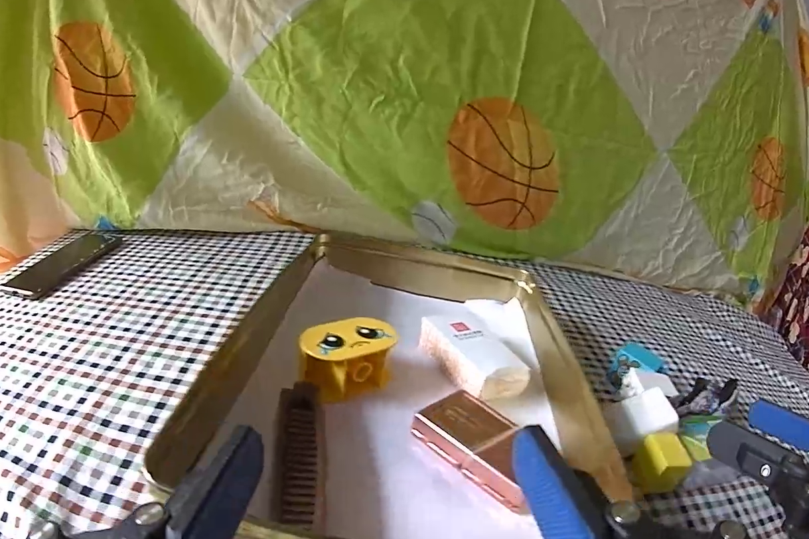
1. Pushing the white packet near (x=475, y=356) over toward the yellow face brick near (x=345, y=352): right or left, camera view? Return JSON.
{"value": "left"}
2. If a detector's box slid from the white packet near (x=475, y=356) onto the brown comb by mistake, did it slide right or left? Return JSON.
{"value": "left"}
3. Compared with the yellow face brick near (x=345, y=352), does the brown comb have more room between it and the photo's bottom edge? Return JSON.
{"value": "no"}
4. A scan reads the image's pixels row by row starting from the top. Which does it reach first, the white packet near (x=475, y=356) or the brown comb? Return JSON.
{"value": "the white packet"}
